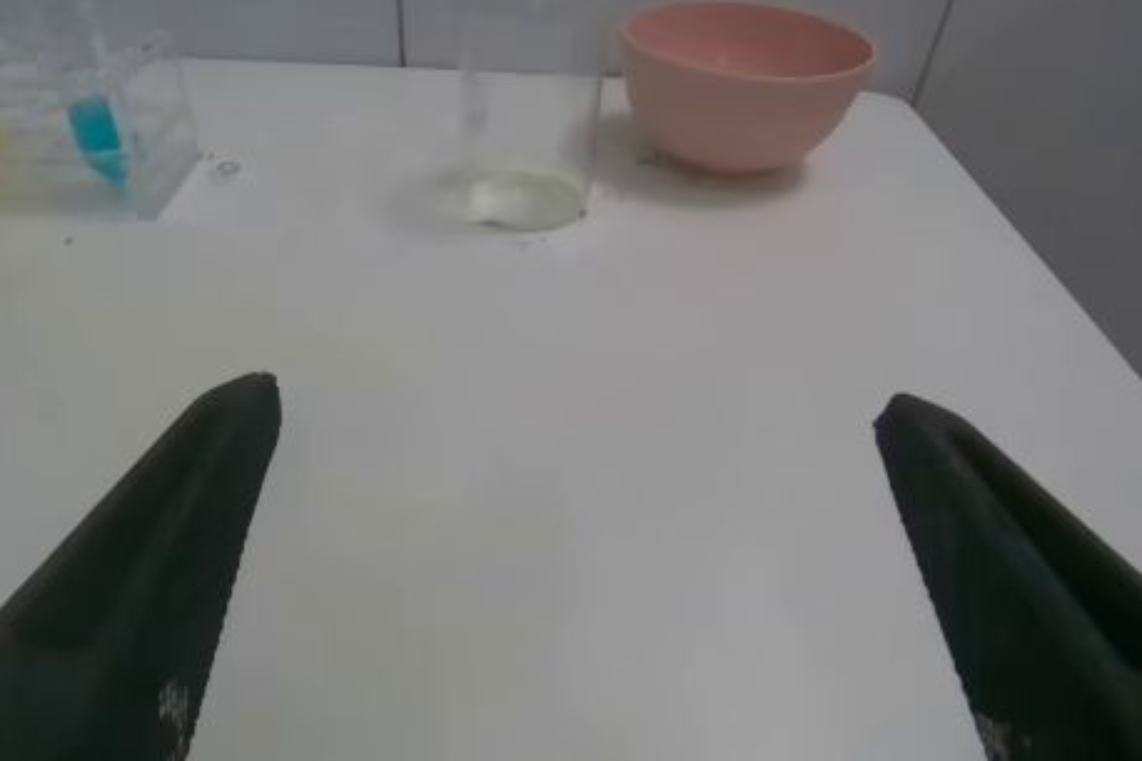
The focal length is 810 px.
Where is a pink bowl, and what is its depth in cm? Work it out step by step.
Position in the image: (761, 83)
Opposite edges: (629, 87), (858, 87)
Size in pixels = 858 - 629 = 229 px
Physical size ≈ 12.5 cm
Depth = focal length × physical size / size in pixels = 810 × 12.5 / 229 = 44.2 cm
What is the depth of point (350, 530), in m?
0.283
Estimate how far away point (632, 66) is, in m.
0.463
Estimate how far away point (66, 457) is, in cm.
30.4
